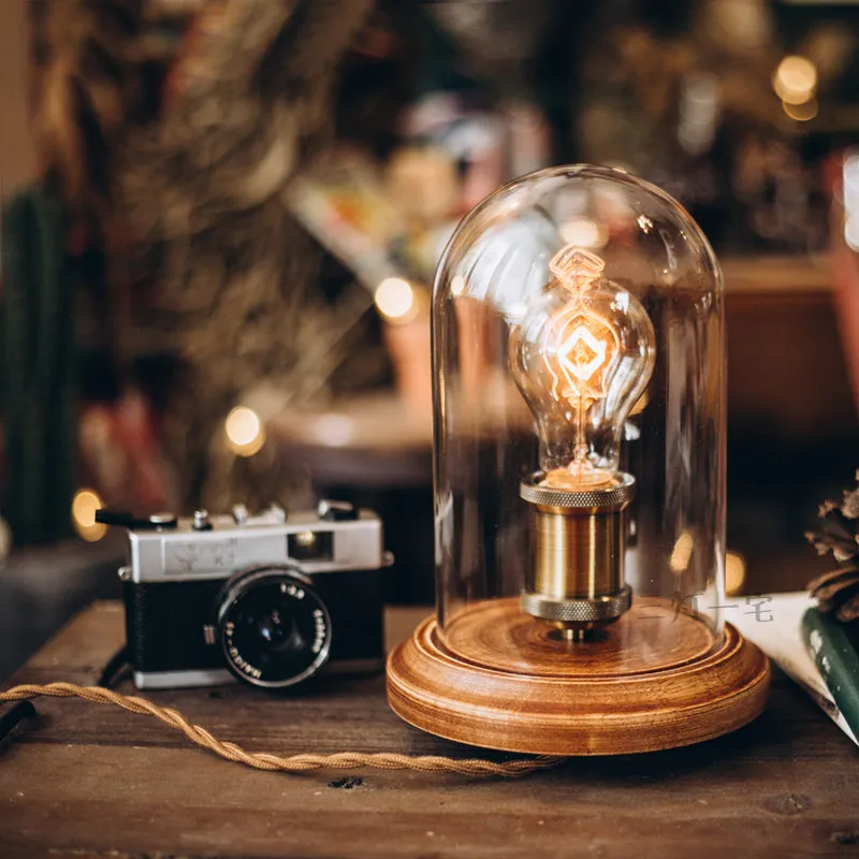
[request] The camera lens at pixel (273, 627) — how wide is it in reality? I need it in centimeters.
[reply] 5.2 centimetres
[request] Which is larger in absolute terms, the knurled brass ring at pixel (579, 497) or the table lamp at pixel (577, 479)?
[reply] The table lamp
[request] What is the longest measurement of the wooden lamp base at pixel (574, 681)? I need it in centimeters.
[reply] 14.9 centimetres
